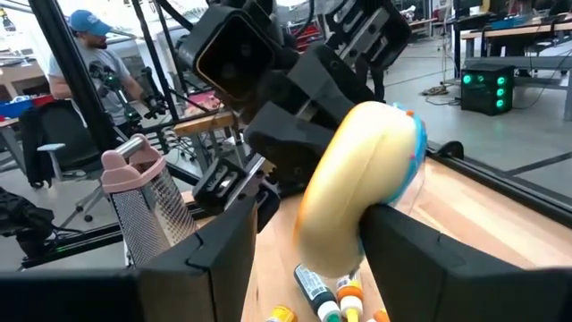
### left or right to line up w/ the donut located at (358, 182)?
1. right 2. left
1

